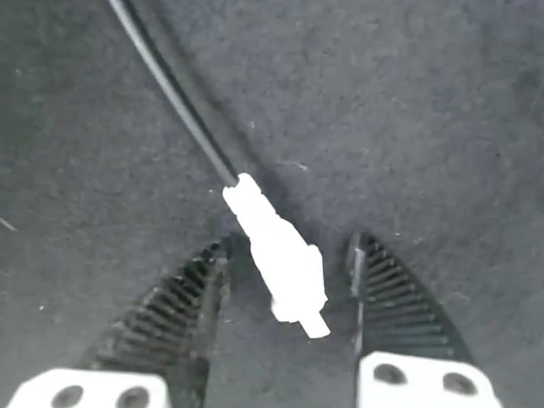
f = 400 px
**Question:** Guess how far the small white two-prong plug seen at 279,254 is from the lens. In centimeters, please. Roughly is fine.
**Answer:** 11

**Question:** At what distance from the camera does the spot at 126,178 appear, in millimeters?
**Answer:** 113

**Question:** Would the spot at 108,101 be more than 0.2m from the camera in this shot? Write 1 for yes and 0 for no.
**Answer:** 0

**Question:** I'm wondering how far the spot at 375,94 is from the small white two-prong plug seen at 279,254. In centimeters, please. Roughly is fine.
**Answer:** 5

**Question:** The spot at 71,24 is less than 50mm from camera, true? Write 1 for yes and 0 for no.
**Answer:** 0

